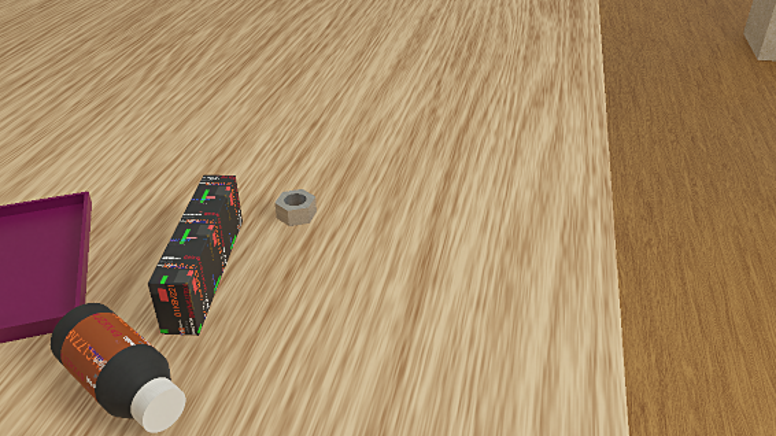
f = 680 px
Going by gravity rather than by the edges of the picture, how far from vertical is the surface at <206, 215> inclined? 90°
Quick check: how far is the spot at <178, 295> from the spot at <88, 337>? 67 mm
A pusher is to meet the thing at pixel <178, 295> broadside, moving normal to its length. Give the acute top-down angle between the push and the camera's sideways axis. 3°
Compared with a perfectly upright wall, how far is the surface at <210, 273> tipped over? 0°
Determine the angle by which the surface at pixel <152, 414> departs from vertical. 1°
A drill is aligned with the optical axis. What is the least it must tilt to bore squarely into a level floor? 55°
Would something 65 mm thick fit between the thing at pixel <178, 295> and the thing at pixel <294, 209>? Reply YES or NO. NO
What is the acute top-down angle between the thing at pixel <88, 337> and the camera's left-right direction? 41°
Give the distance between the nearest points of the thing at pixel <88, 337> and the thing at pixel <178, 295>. 23 mm
